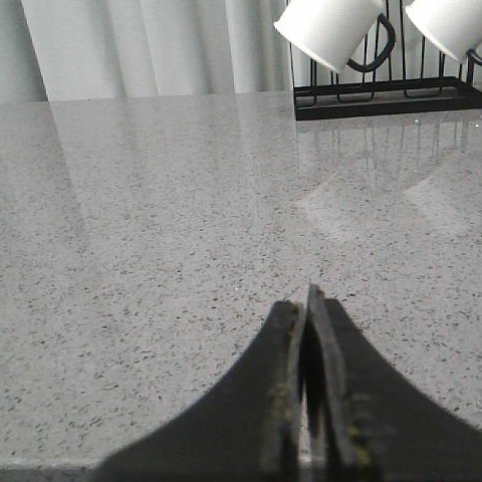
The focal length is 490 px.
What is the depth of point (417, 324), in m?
0.233
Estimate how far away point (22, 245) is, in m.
0.331
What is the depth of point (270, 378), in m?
0.081
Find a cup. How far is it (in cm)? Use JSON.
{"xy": [327, 29], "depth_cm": 50.4}
